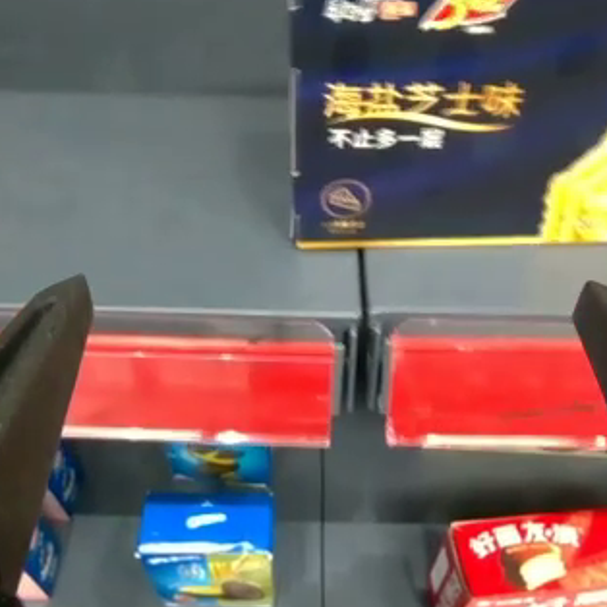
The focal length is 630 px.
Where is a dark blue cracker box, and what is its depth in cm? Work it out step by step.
Location: (207, 532)
Opposite edges: (138, 549), (273, 549)
Size in the image = 273 - 138 = 135 px
Physical size ≈ 9.6 cm
Depth = focal length * physical size / size in the image = 630 * 9.6 / 135 = 44.8 cm
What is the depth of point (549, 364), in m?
0.204
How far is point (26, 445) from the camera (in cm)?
9.1
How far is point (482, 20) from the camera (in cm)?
17.0
